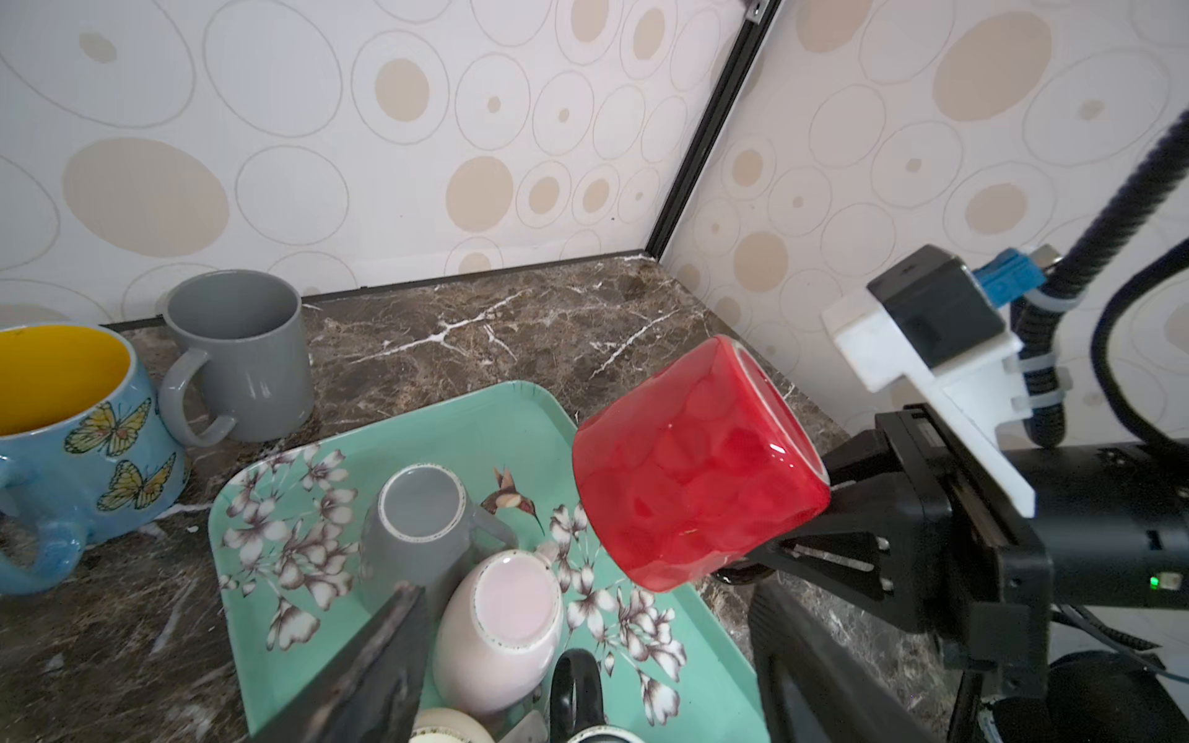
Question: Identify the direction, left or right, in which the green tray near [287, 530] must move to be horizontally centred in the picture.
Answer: right

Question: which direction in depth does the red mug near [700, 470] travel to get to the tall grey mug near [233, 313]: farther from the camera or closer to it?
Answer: farther

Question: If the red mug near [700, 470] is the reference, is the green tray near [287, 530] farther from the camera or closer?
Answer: farther

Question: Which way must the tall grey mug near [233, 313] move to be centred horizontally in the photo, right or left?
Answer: right

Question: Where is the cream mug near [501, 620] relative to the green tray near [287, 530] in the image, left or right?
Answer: right

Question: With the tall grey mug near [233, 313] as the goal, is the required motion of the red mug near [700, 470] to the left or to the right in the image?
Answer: left

